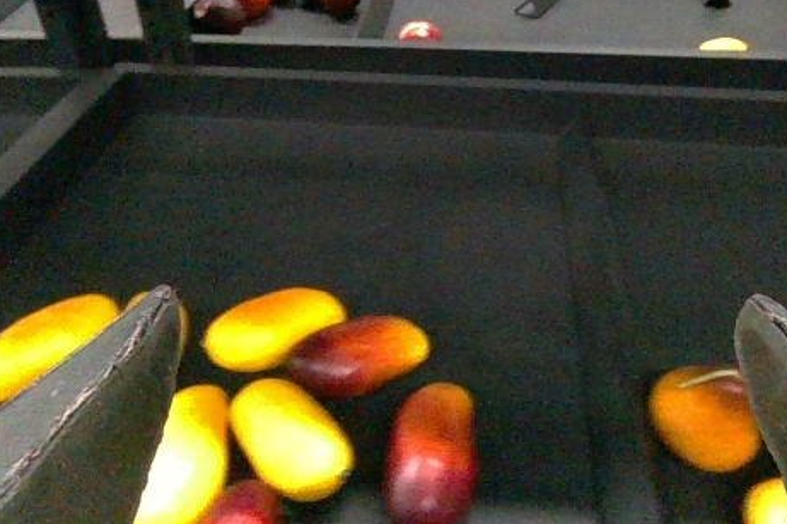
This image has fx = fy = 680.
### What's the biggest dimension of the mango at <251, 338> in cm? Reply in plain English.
11.3 cm end to end.

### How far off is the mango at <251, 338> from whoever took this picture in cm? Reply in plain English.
That's 56.4 cm.

